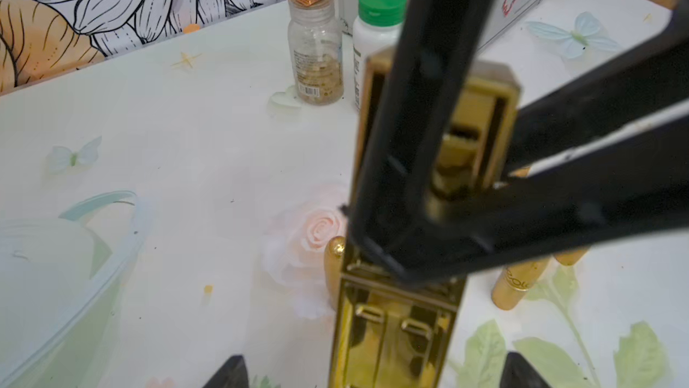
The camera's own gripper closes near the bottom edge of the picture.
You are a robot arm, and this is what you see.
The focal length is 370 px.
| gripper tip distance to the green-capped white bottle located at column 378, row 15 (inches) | 10.3 |
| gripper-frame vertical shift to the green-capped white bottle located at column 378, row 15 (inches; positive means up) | 2.2 |
